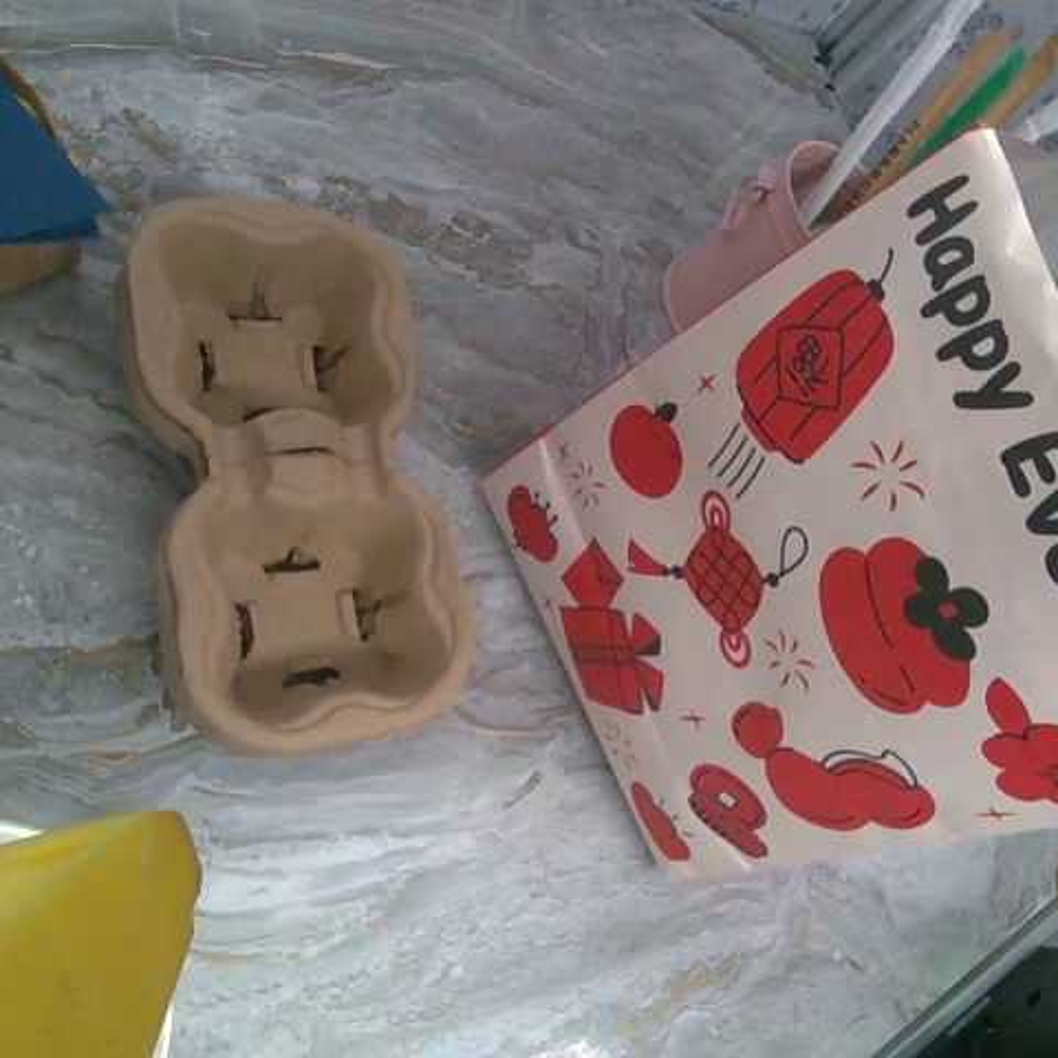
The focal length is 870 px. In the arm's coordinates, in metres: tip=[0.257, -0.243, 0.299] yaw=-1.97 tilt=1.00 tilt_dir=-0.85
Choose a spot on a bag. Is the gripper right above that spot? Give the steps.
Bag: pixel (887, 508)
Where the gripper would land: (185, 892)
Gap right in the image ≈ 0.131 m
Gap up in the image ≈ 0.100 m
Image right, in the arm's axes = (cos(yaw), sin(yaw)) = (cos(-1.97), sin(-1.97)) = (-0.389, -0.921)
Image up, in the arm's axes = (-sin(yaw), cos(yaw)) = (0.921, -0.389)
Move = gap right × image right + gap up × image up = 0.131 × (-0.389, -0.921) + 0.100 × (0.921, -0.389) = (0.041, -0.160) m
Target = tip + move = (0.257, -0.243) + (0.041, -0.160) = (0.298, -0.403) m
Distance to move = √(0.041² + (-0.160)²) = 0.165 m
Lined up (within 0.02 m)? 0.165 ≥ 0.02, so no
